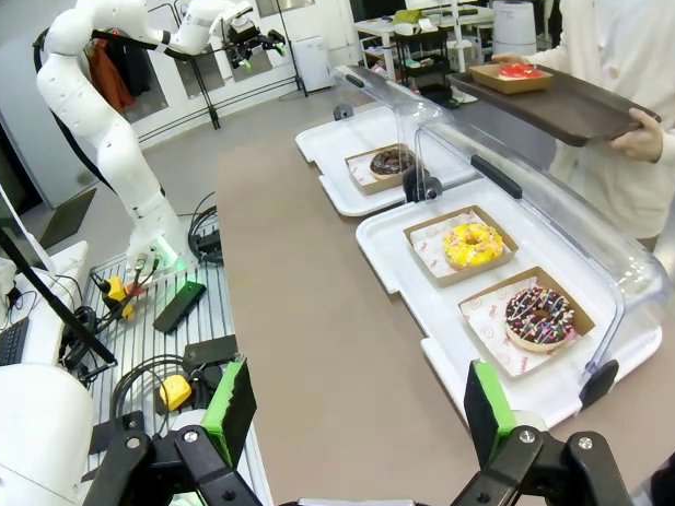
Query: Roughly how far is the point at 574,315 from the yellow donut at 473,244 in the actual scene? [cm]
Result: Estimated: 19.7cm.
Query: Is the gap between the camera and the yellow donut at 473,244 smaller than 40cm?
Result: No.
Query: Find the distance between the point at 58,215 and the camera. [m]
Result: Around 3.334m.
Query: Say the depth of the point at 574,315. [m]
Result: Looks like 0.443m.
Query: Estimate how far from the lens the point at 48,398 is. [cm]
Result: Estimated at 27.6cm.
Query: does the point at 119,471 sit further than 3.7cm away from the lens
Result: Yes.
